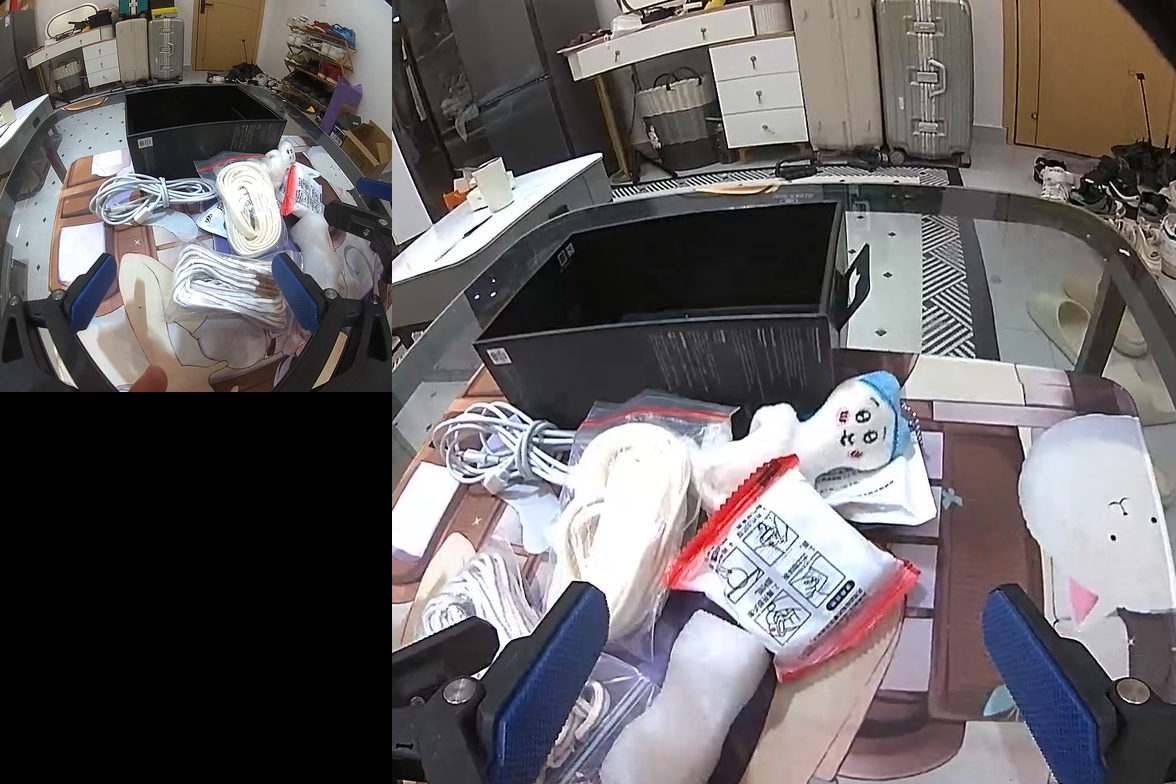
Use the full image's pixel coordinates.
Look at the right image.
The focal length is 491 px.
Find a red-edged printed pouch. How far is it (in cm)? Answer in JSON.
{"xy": [797, 576], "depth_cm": 15.3}
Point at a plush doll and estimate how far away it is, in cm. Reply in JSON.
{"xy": [852, 432], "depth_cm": 18.9}
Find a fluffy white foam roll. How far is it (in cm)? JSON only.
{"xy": [678, 735], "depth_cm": 12.7}
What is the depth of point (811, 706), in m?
0.156
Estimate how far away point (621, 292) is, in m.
0.305
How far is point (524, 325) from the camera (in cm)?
23.5
